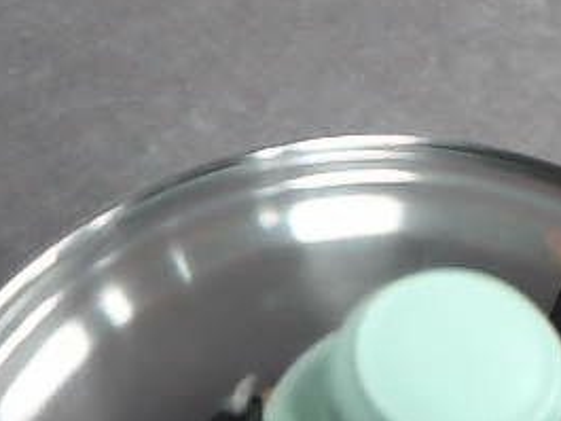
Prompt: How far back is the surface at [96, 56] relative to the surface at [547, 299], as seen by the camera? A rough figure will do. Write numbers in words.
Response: Ten inches

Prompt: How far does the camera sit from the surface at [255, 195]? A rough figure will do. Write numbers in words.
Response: Eight inches

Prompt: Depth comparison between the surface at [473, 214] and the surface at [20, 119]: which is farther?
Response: The surface at [20, 119]

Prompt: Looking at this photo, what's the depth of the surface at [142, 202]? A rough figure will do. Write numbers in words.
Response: Eight inches

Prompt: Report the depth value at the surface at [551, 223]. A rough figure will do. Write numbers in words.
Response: Eight inches

